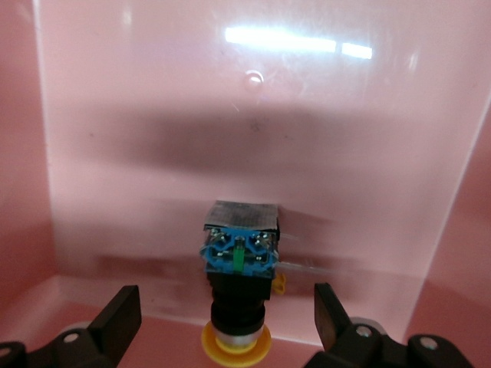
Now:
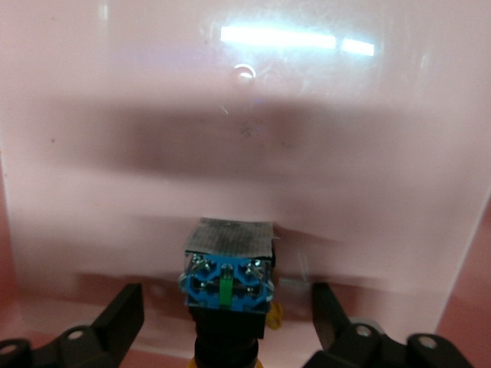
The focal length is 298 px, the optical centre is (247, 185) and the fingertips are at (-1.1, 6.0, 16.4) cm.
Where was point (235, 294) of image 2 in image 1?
[246, 262]
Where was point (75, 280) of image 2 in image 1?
[105, 259]
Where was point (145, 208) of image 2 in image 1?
[168, 194]
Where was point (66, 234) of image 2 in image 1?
[98, 218]
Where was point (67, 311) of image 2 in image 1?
[98, 285]
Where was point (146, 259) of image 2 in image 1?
[167, 239]
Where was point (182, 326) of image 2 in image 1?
[198, 297]
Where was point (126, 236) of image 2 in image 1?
[151, 219]
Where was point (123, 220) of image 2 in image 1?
[149, 205]
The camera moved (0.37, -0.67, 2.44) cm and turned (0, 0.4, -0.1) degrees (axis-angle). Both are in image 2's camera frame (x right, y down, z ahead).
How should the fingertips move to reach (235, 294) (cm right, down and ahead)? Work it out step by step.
Match in image 1: (246, 262)
Lens distortion: small
Without the rotation = (246, 262) rotated by (0, -0.4, 0.1) degrees = (244, 262)
Shift in y = 262 - 294 = -32 px
Pixels from centre = 262 - 185 = 77 px
Depth = (focal length * move down - pixels from centre * move ahead) / shift = (298 * (-0.67) - 77 * 2.44) / (-32) = (-199.66 - 187.88) / (-32) = -387.54 / (-32) = 12.1 cm
Right of the camera = (x - centre x) * depth / focal length = (235 - 247) * 12.1 / 298 = -0.5 cm
Down from the camera = (y - centre y) * depth / focal length = (294 - 185) * 12.1 / 298 = 4.4 cm
From the fingertips = (right, down, depth) - fingertips = (-0.5, 4.4, 12.1) - (-1.1, 6.0, 16.4) = (0.6, -1.6, -4.3) cm
If I closed now, would that point be between the fingertips? no
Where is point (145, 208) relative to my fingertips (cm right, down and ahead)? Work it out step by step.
Match in image 1: (168, 194)
Lens distortion: small
Without the rotation = (168, 194) rotated by (0, -0.4, 0.1) degrees = (166, 194)
Shift in x = 166 - 145 = 21 px
Pixels from centre = 166 - 247 = -81 px
Depth = (focal length * move right - pixels from centre * move ahead) / shift = (298 * 0.37 - (-81) * 2.44) / 21 = (110.26 - (-197.64)) / 21 = 307.9 / 21 = 14.7 cm
Right of the camera = (x - centre x) * depth / focal length = (145 - 247) * 14.7 / 298 = -5.0 cm
Down from the camera = (y - centre y) * depth / focal length = (208 - 185) * 14.7 / 298 = 1.1 cm
From the fingertips = (right, down, depth) - fingertips = (-5.0, 1.1, 14.7) - (-1.1, 6.0, 16.4) = (-3.9, -4.9, -1.7) cm
If I closed now, would that point be between the fingertips? no
